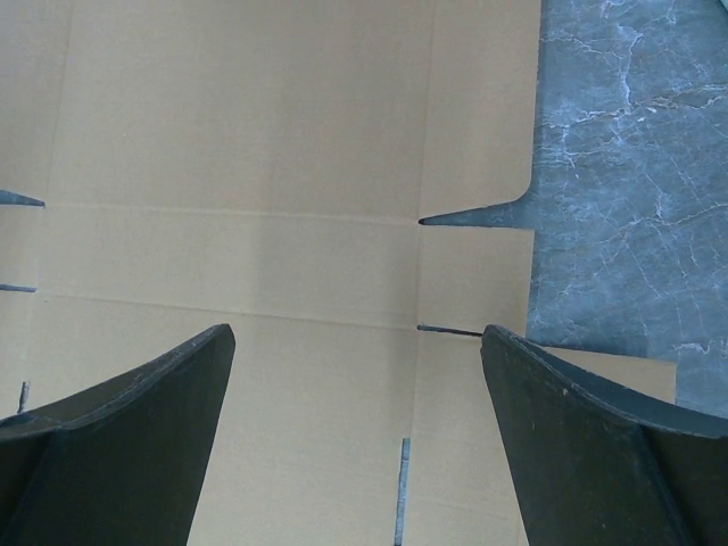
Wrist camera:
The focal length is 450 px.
**Question:** What's the range from the camera to the spot at pixel [446, 165] in cm? Just the number.
**Answer:** 25.1

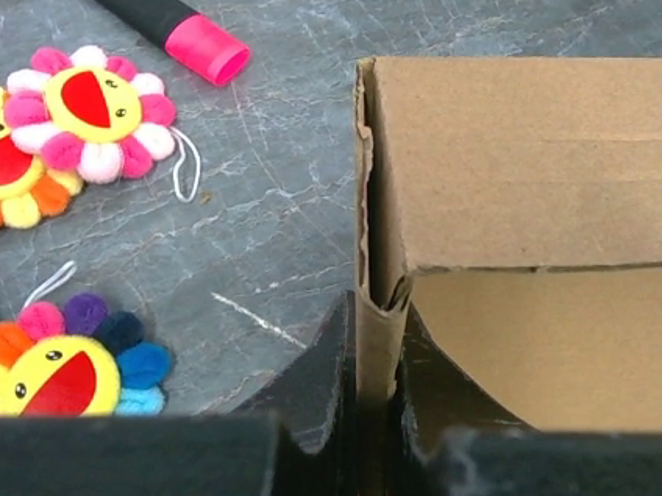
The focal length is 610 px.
**Question:** What's the range from the camera to the spot at pixel [525, 144] in cm? Just the number.
**Answer:** 10.4

